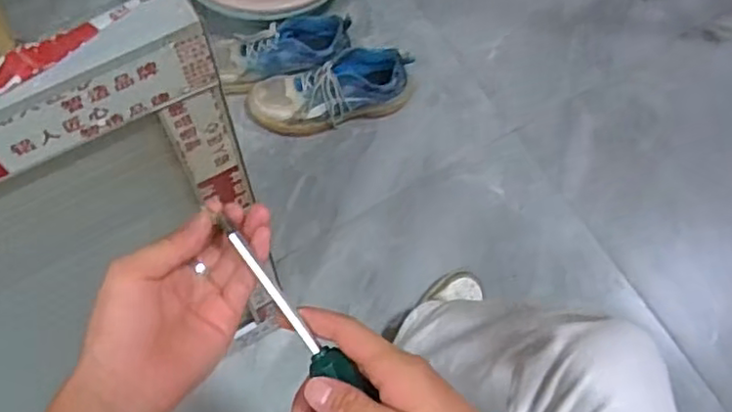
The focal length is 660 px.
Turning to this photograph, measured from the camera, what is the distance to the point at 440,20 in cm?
123.7

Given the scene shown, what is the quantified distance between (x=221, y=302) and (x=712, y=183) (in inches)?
39.42

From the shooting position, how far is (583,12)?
1271 millimetres

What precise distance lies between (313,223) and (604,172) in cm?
50.0

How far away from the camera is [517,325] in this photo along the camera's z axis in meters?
0.683

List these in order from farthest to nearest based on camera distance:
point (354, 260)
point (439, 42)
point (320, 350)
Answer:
point (439, 42) → point (354, 260) → point (320, 350)

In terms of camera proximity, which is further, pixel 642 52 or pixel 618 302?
pixel 642 52

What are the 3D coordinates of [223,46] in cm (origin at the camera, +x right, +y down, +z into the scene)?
(-24.3, -27.2, 110.3)

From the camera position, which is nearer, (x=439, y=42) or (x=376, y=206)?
(x=376, y=206)

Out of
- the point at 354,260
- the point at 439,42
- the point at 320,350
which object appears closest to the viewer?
the point at 320,350

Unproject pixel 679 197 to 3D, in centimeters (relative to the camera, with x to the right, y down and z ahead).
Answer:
(52.2, -1.5, 112.8)

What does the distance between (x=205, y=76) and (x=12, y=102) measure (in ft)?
0.411

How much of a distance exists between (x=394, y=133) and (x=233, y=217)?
0.773 meters

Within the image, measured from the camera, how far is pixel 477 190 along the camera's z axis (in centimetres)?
109.9

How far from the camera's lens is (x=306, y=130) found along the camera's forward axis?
1.117 metres

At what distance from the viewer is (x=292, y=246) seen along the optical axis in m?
1.067

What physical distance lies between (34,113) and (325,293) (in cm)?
68.9

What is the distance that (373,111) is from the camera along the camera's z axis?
1.142 meters

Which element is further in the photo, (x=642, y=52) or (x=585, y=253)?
(x=642, y=52)

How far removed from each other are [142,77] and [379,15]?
856mm

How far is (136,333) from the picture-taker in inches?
13.86

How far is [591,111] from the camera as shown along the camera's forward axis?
1.170m

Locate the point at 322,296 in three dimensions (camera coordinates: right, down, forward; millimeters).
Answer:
(-69, 142, 1037)
